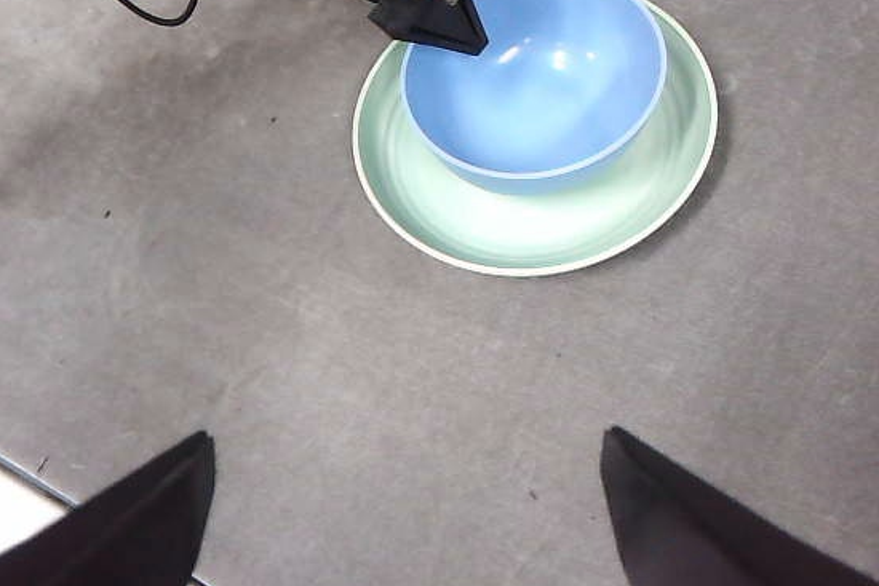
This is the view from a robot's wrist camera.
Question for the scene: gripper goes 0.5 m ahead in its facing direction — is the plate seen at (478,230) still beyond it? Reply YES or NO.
NO
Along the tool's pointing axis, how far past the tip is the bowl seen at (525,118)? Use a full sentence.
The remaining forward travel before the fingers are even with the bowl seen at (525,118) is 329 mm.
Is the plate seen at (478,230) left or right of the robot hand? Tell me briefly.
The plate seen at (478,230) lies to the gripper's right.
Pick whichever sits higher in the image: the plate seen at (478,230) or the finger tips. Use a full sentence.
In the image, the plate seen at (478,230) appears higher than the finger tips.
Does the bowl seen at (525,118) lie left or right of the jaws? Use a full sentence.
Relative to the end effector, the bowl seen at (525,118) falls on the right.
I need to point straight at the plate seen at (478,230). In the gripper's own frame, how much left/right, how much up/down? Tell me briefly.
It's 40 mm to the right and 48 mm down.
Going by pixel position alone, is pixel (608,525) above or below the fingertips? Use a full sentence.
In the picture, pixel (608,525) is below the fingertips.
